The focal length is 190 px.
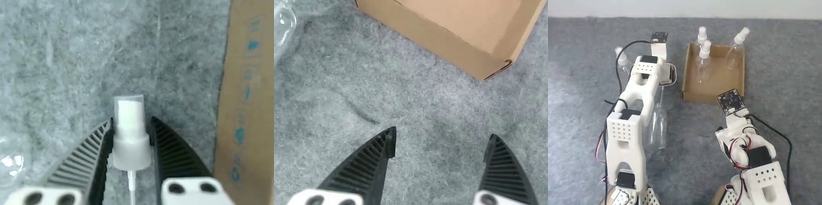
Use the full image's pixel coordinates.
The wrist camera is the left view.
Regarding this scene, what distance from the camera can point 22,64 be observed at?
0.141 m

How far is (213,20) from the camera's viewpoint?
0.446 ft

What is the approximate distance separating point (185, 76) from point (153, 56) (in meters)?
0.028

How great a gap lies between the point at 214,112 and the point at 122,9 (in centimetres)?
10.1

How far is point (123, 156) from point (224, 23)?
116 mm

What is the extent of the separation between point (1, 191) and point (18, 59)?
102 millimetres

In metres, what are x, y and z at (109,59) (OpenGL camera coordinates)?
(-0.020, 0.033, -0.141)

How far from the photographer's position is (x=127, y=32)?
13.7 centimetres

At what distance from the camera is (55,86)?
0.473ft

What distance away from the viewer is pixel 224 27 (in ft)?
0.450

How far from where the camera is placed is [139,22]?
0.136 meters

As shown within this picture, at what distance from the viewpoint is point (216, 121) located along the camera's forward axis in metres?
0.150

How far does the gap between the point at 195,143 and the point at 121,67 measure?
8.3 cm

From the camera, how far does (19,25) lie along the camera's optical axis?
0.137m

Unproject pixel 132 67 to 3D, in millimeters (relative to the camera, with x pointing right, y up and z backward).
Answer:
(-2, 27, -142)

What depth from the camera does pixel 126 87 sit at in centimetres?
14.5

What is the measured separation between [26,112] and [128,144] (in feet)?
0.275

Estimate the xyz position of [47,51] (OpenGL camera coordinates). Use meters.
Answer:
(-0.064, 0.038, -0.140)
